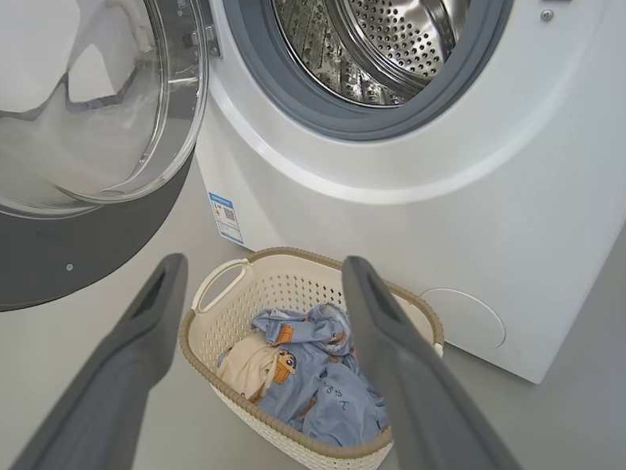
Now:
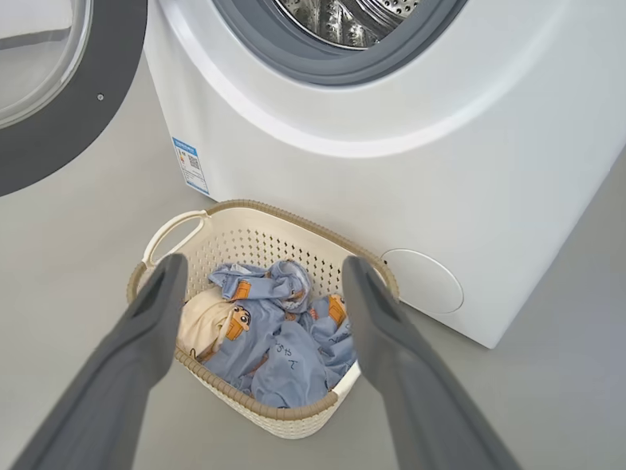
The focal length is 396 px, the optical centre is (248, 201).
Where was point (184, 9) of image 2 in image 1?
[223, 81]
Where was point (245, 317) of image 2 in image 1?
[290, 361]
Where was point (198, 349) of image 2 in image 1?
[248, 394]
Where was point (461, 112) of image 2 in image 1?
[488, 159]
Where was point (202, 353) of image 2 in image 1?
[252, 398]
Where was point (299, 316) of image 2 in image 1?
[342, 358]
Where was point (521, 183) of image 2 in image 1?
[551, 221]
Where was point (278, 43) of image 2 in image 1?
[312, 104]
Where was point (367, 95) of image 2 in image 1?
[398, 147]
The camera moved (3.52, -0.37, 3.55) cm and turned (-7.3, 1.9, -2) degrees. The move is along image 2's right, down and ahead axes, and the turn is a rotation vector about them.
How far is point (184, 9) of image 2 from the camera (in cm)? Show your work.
In image 1: (223, 81)
Lens distortion: small
With the camera's turn undone = (223, 81) rotated by (7.3, -1.9, 2) degrees = (214, 22)
Parallax in x = 214 − 184 = 30 px
Pixels from centre = 214 − 248 = -34 px
Depth = (focal length × move right − pixels from centre × move ahead) / parallax = (396 × 3.52 − (-34) × 3.55) / 30 = (1393.92 − (-120.7)) / 30 = 1514.62 / 30 = 50.5 cm
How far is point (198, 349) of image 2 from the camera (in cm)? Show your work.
In image 1: (248, 394)
Lens distortion: small
With the camera's turn undone = (248, 394) rotated by (7.3, -1.9, 2) degrees = (230, 335)
Parallax in x = 230 − 198 = 32 px
Pixels from centre = 230 − 248 = -18 px
Depth = (focal length × move right − pixels from centre × move ahead) / parallax = (396 × 3.52 − (-18) × 3.55) / 32 = (1393.92 − (-63.9)) / 32 = 1457.82 / 32 = 45.6 cm
